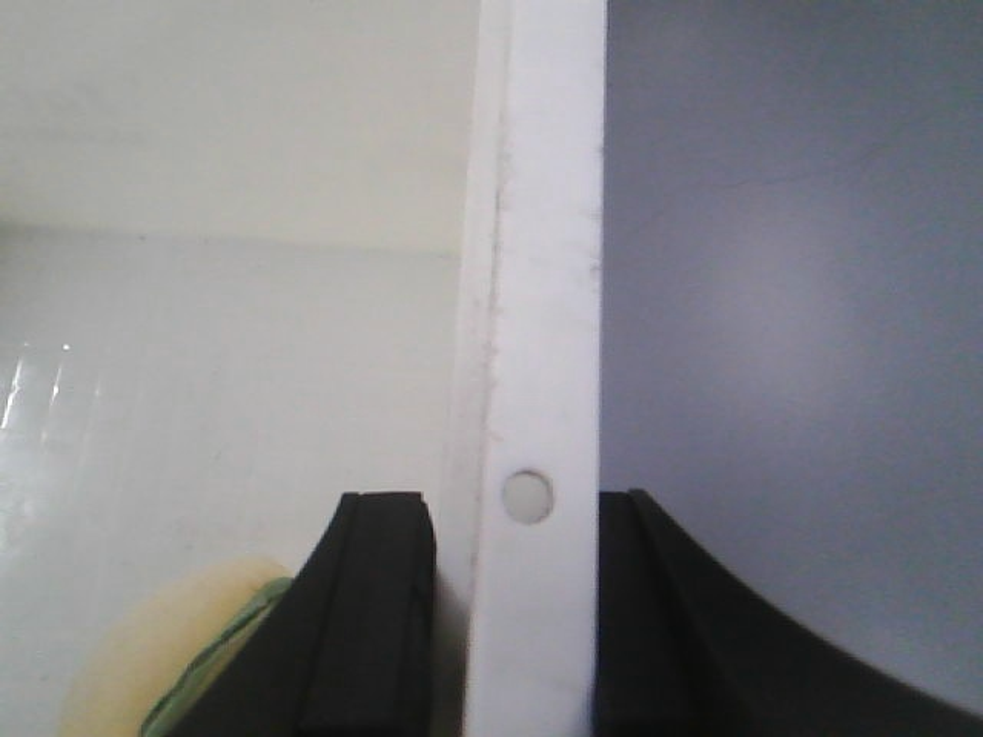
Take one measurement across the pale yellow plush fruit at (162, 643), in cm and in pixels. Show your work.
Physical size ≈ 2.9 cm
Endpoints: (129, 613), (185, 665)
Apparent size = √((185 - 129)² + (665 - 613)²) = 76 px
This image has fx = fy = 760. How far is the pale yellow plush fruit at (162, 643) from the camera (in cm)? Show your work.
Depth = focal length × physical size / apparent size = 760 × 2.9 / 76 = 29.0 cm
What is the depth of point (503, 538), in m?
0.083
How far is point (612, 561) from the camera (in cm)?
9.4
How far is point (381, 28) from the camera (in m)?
0.225
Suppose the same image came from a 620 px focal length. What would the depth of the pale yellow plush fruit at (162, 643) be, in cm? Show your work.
Depth = focal length × physical size / apparent size = 620 × 2.9 / 76 = 23.7 cm
